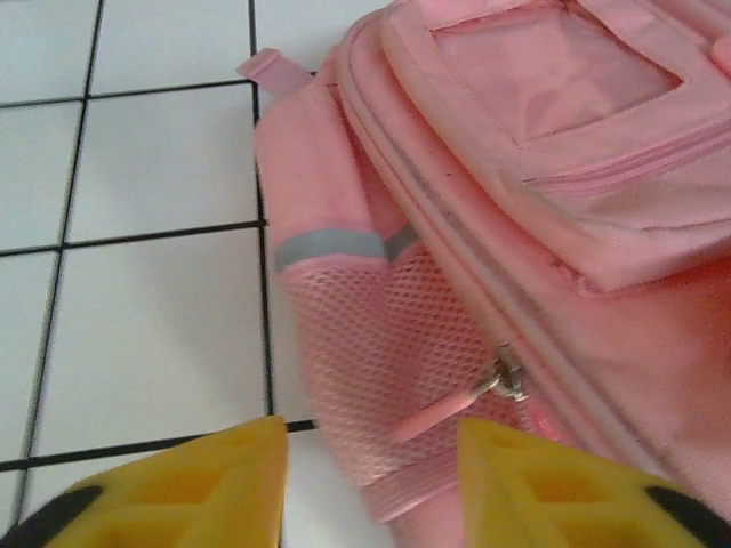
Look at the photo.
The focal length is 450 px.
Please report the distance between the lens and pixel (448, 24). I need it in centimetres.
20.6

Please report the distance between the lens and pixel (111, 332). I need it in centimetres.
20.5

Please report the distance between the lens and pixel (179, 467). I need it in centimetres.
7.1

